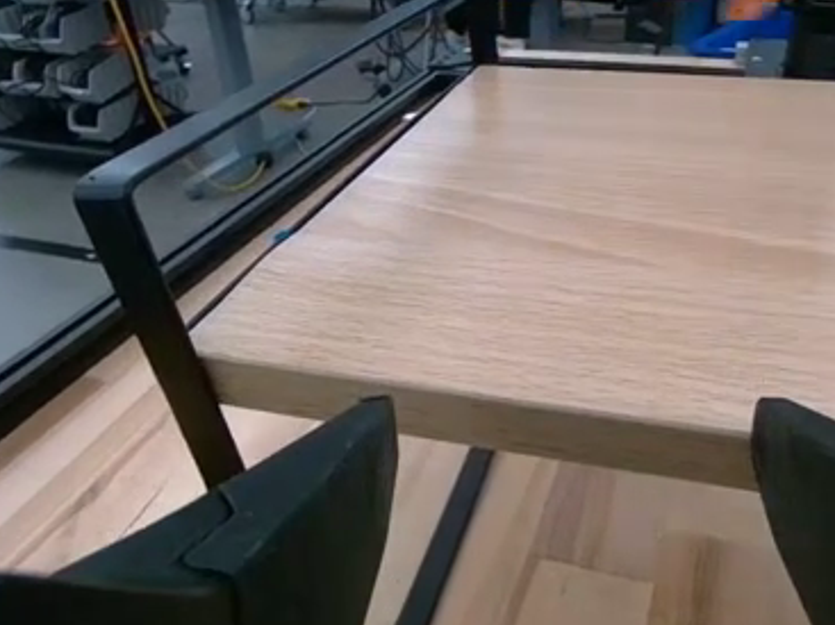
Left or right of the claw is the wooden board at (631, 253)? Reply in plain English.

I'd say right.

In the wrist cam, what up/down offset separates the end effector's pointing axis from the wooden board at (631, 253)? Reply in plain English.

Roughly 0.4 in up.

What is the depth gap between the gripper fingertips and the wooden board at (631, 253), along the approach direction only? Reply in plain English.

2.6 in in the pointing direction.

